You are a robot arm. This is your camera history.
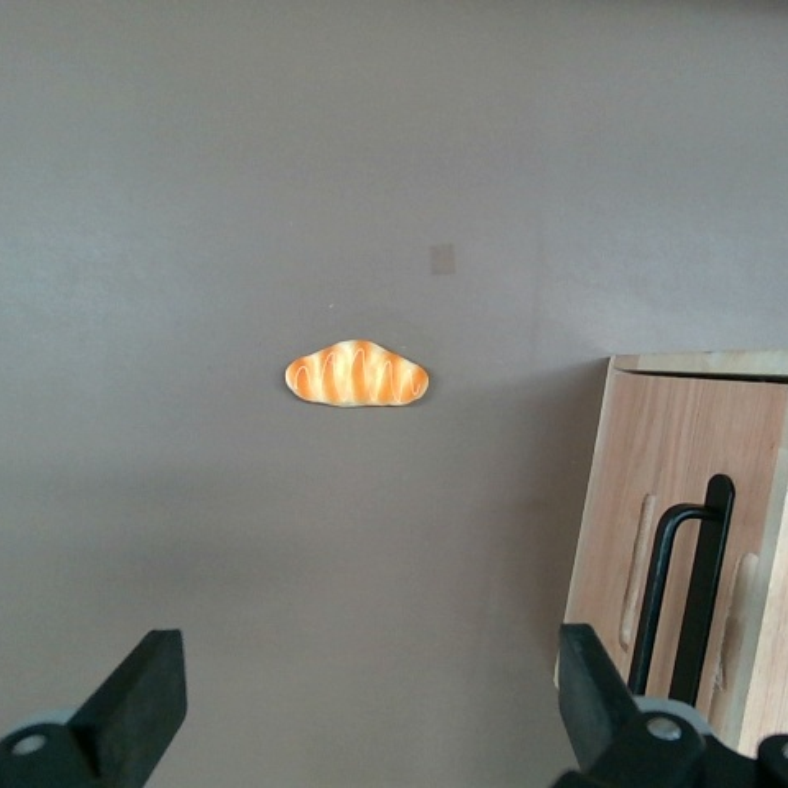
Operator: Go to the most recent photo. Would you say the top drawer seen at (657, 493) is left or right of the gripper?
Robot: Right
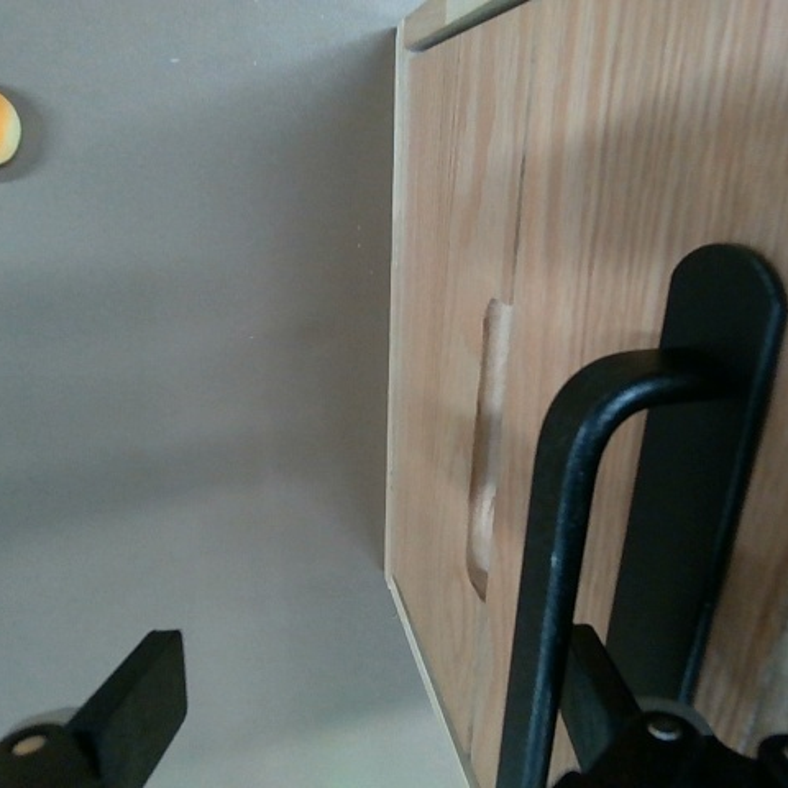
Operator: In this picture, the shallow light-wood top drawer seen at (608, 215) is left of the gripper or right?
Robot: Right
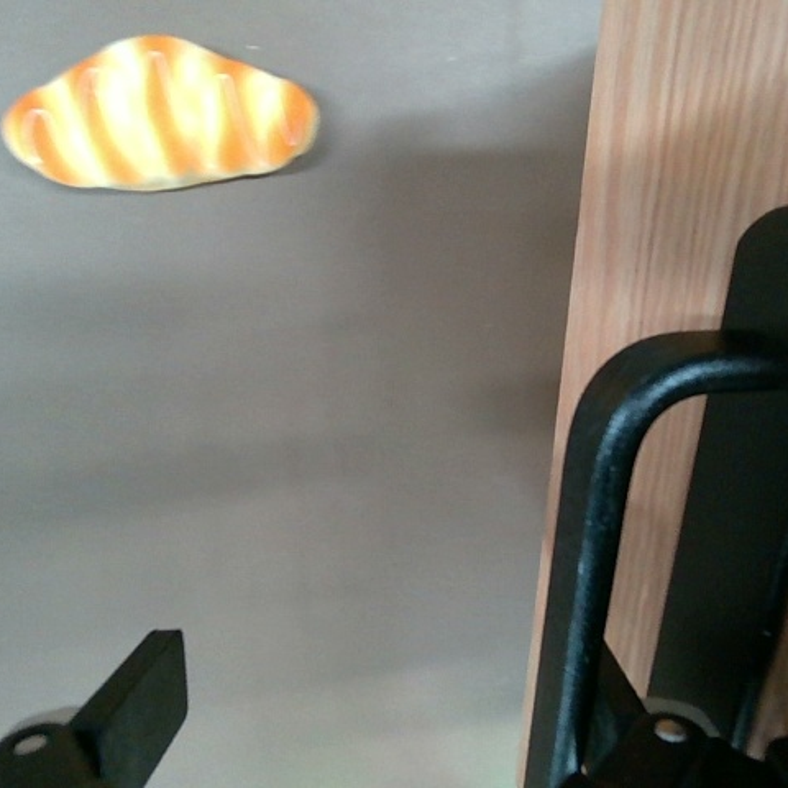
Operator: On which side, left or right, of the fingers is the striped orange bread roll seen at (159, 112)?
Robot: Left
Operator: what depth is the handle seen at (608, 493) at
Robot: ~4.3 inches
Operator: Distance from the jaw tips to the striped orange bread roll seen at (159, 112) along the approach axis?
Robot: ~5.5 inches
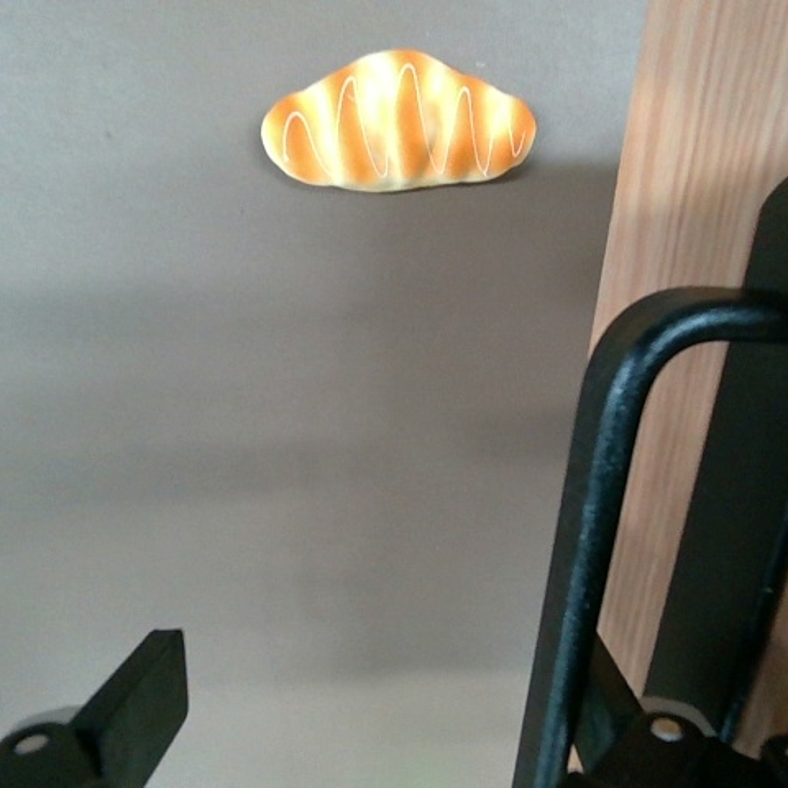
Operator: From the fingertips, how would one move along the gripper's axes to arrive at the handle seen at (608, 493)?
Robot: 1.7 inches right, 1.8 inches up, 2.0 inches back
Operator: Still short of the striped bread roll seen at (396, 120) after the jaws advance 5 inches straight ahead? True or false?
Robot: True
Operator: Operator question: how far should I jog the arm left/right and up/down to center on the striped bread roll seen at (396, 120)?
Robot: 0.2 inches right, 6.3 inches up
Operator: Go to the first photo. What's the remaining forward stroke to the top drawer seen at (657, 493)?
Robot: ~11.9 inches
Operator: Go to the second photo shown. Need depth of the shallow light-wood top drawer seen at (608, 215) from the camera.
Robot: ~6.1 inches
